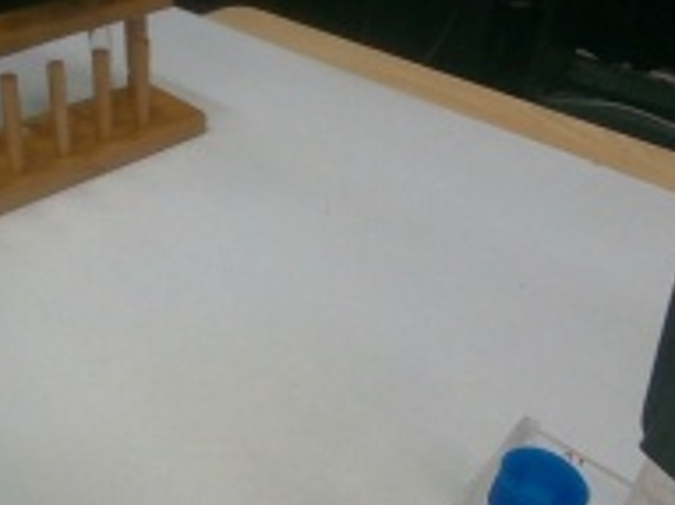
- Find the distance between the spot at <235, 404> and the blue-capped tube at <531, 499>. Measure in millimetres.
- 179 millimetres
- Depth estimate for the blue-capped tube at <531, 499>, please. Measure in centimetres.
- 15.5 centimetres
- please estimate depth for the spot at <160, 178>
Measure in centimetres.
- 44.8 centimetres
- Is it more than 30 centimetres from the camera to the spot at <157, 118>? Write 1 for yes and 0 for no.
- 1
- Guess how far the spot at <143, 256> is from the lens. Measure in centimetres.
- 38.8 centimetres
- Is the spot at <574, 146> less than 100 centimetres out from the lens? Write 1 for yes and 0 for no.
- 1
